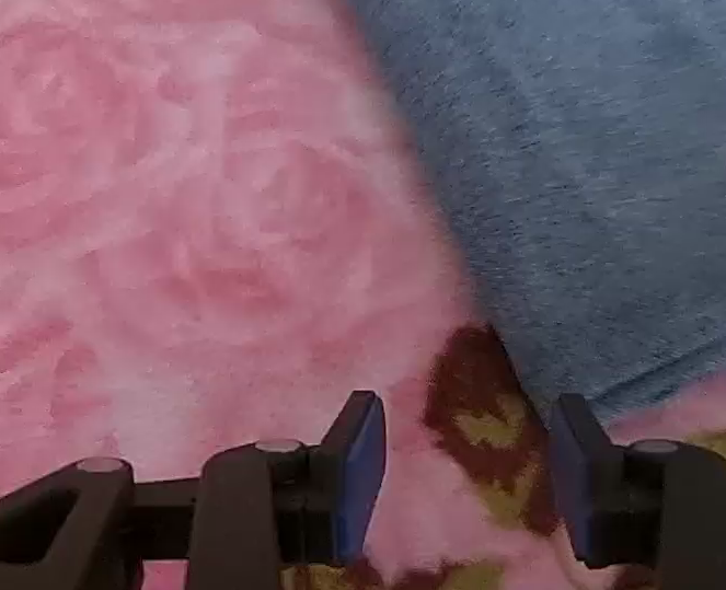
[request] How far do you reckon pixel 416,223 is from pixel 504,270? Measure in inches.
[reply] Around 1.5in
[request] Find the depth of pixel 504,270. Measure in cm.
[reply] Around 23.0cm
